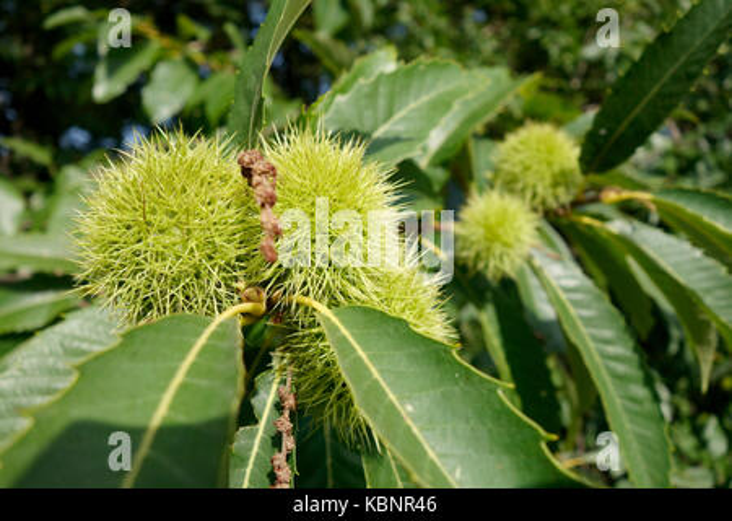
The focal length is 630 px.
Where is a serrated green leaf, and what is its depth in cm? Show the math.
Pixel: (435, 407)
Edges: (318, 310), (558, 485)
Apparent size = √((558 − 318)² + (485 − 310)²) = 297 px
Real size ≈ 8.0 cm
Depth = focal length × real size ÷ apparent size = 630 × 8.0 ÷ 297 = 17.0 cm
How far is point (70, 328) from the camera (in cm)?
25.5
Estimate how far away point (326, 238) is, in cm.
19.9
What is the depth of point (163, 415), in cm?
15.1
